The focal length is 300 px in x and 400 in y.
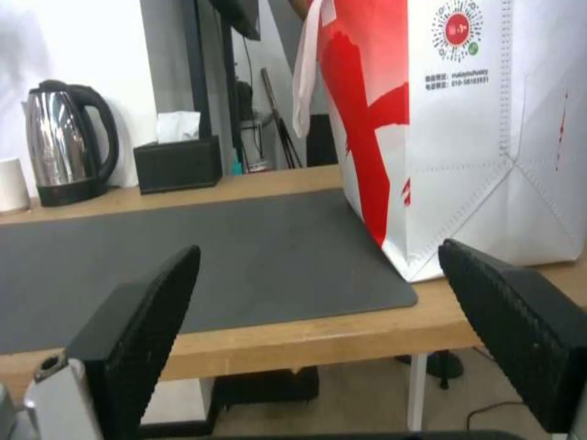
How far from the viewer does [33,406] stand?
0.191 ft

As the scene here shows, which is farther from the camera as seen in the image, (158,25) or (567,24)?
(158,25)

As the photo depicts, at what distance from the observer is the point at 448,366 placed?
4.562ft

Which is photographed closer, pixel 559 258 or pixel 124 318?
pixel 124 318

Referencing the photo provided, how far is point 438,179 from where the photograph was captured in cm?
29.0

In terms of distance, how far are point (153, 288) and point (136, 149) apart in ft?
2.556

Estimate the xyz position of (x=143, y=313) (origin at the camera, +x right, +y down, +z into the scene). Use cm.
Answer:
(-4.0, 1.8, 7.8)

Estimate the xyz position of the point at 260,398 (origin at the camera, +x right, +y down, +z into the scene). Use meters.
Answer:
(-0.149, 0.561, 1.284)

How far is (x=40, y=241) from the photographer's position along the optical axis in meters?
0.540

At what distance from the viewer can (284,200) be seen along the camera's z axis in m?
0.620

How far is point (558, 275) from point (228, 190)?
0.632 m

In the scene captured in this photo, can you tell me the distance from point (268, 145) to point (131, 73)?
202.5 cm

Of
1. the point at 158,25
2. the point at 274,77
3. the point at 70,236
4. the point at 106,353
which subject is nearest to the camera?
the point at 106,353

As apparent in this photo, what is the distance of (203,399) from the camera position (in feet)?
3.779

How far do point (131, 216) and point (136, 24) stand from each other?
43.2cm

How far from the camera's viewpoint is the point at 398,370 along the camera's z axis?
1.411m

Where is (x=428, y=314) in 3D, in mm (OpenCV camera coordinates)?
(121, 62, 272)

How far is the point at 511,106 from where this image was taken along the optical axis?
0.886 feet

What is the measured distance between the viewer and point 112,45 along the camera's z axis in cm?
80.3

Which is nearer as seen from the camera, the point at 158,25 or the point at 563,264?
the point at 563,264

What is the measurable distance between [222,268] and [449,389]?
51.08 inches

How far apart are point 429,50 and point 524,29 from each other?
0.257 feet

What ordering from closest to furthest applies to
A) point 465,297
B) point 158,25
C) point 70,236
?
point 465,297 < point 70,236 < point 158,25
